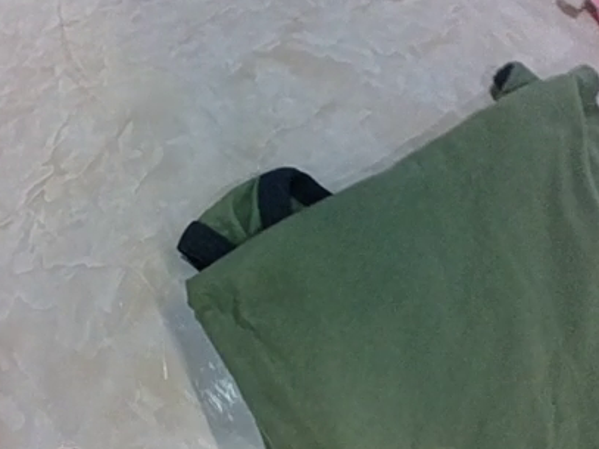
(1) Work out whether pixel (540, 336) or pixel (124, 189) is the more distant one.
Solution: pixel (124, 189)
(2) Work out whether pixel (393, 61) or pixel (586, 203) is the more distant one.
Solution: pixel (393, 61)
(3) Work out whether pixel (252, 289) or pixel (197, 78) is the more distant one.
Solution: pixel (197, 78)
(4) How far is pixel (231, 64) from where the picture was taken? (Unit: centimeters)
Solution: 30.9 cm
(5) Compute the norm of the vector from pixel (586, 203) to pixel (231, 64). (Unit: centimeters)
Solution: 22.9 cm
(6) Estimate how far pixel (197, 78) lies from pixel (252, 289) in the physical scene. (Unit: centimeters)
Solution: 15.1 cm
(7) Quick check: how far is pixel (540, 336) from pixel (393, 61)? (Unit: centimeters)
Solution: 19.3 cm
